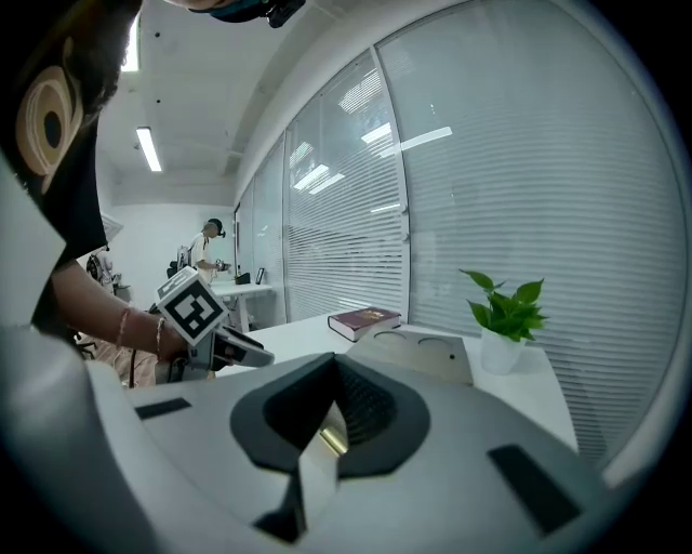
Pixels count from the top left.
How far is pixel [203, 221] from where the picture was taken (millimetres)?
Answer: Approx. 3022 millimetres.
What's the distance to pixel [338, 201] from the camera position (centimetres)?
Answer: Approx. 83.1 centimetres.
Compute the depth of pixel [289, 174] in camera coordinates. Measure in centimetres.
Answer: Approx. 123.7 centimetres.
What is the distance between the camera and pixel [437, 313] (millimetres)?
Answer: Approx. 516 millimetres.
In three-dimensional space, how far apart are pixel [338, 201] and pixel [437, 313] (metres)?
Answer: Approx. 0.707 metres.
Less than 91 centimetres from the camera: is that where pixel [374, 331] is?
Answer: Yes.
